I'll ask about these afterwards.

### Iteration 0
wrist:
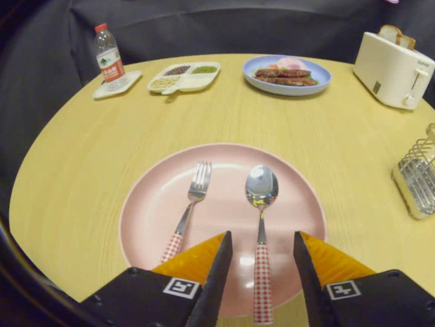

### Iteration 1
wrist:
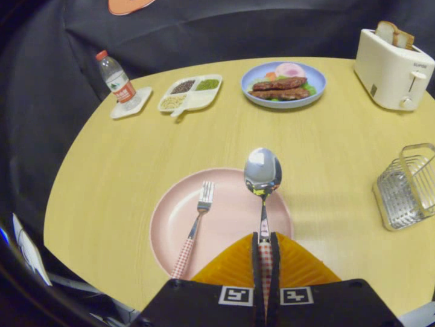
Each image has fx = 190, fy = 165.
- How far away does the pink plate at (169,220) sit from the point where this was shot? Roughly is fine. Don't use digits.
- twenty-nine centimetres
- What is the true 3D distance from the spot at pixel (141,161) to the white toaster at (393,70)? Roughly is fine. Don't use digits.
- fifty-seven centimetres
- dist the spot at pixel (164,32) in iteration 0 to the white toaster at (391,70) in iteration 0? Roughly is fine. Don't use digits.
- seventy-six centimetres
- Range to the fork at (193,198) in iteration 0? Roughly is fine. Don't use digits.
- twenty-one centimetres
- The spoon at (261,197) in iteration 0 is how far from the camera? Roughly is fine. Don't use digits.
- twenty centimetres
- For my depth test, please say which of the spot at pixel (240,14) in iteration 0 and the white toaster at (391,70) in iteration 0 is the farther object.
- the spot at pixel (240,14) in iteration 0
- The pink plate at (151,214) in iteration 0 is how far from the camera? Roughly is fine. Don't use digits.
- twenty-one centimetres
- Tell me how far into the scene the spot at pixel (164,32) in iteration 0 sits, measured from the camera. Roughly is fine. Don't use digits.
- fifty-six centimetres
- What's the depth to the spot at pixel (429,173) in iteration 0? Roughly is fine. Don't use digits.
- fifteen centimetres
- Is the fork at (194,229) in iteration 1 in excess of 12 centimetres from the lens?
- yep
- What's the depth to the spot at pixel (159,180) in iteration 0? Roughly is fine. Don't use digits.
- twenty-two centimetres
